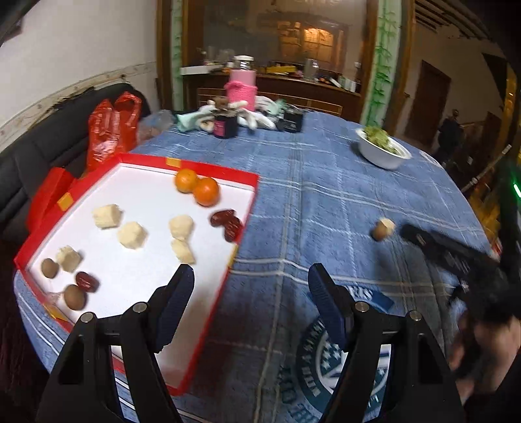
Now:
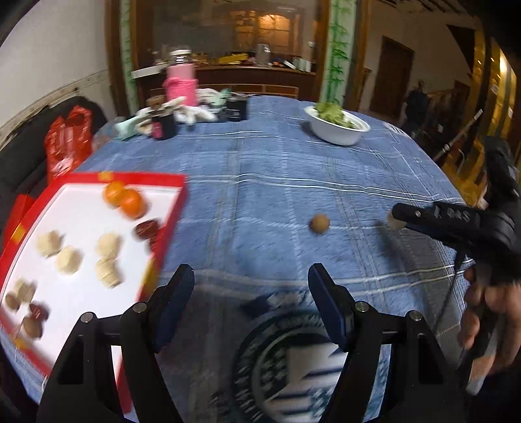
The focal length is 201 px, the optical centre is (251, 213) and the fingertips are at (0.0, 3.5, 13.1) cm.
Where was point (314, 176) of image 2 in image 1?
[363, 193]
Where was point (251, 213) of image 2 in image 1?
[314, 217]
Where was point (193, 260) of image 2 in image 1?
[266, 250]
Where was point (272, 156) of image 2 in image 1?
[328, 170]
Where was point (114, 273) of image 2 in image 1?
[190, 254]
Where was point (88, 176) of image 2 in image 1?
[152, 159]
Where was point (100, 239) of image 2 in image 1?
[174, 220]
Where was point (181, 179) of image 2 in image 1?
[255, 177]
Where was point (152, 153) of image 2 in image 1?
[214, 150]
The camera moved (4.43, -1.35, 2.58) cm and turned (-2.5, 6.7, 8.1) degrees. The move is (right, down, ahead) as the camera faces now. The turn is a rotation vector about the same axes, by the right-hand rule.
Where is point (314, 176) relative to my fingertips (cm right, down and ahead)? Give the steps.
Match in image 1: (363, 193)
Lens distortion: too large to triangulate
Estimated depth: about 25.0 cm
Right of the camera: about 8.2 cm
Down from the camera: about -4.8 cm
Offset = (right, down, depth) - fingertips = (8.2, -4.8, 25.0) - (0.0, 3.5, 13.1) = (8.2, -8.3, 11.9) cm
Between the fingers? no
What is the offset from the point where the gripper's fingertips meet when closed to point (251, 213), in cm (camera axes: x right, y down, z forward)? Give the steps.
Match in image 1: (314, 217)
Lens distortion: too large to triangulate
Estimated depth: about 19.9 cm
Right of the camera = (x - centre x) * depth / focal length = (251 - 251) * 19.9 / 201 = 0.0 cm
Down from the camera = (y - centre y) * depth / focal length = (213 - 213) * 19.9 / 201 = 0.0 cm
Offset = (right, down, depth) - fingertips = (0.0, 0.0, 19.9) - (0.0, 3.5, 13.1) = (0.0, -3.5, 6.8) cm
Between the fingers? no
